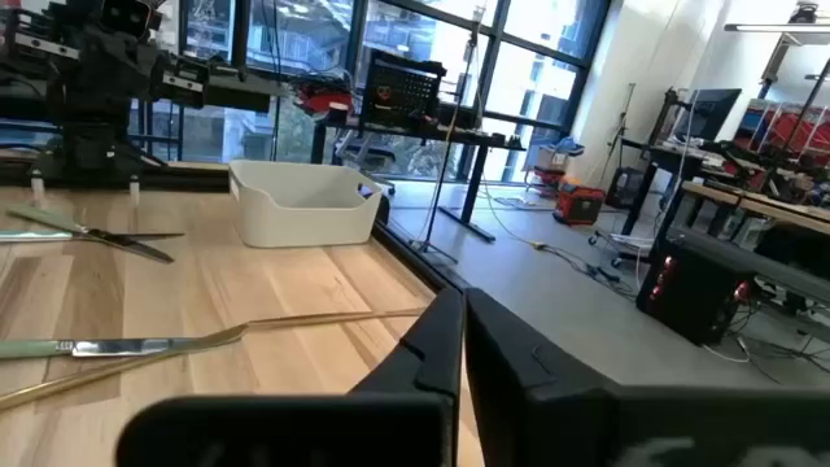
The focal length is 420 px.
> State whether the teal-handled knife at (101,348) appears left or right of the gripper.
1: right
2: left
2: left
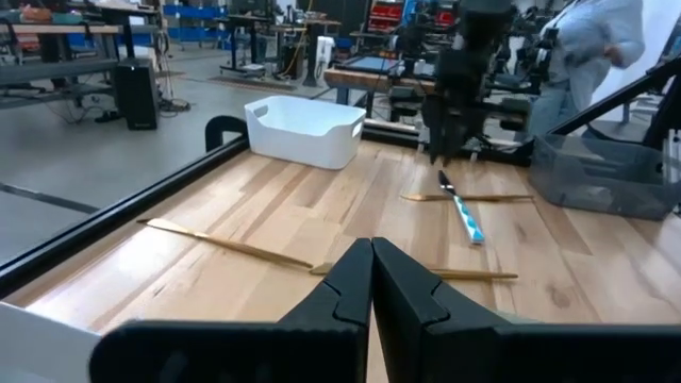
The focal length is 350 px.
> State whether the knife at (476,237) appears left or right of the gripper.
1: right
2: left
1: right
